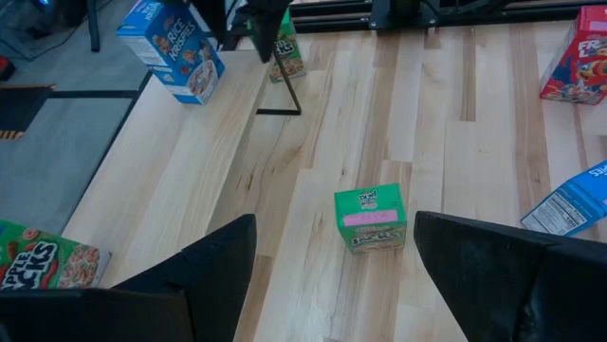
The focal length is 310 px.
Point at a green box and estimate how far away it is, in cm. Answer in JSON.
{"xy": [369, 218], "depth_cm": 31.9}
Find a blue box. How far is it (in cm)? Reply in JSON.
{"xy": [171, 47], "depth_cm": 35.2}
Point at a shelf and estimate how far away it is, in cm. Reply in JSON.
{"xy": [171, 162], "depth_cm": 38.4}
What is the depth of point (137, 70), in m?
2.152
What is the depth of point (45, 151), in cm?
196.2
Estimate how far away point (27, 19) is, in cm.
275.6
